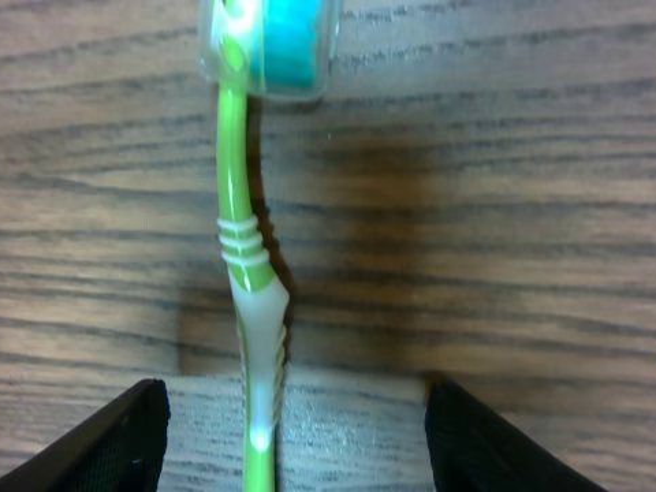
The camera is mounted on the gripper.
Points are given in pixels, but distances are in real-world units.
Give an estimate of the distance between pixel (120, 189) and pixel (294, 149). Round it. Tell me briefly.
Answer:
About 0.04 m apart.
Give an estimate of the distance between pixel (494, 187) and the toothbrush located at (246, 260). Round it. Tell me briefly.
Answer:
About 0.05 m apart.
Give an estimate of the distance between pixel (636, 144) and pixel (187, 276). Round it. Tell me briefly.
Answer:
About 0.10 m apart.
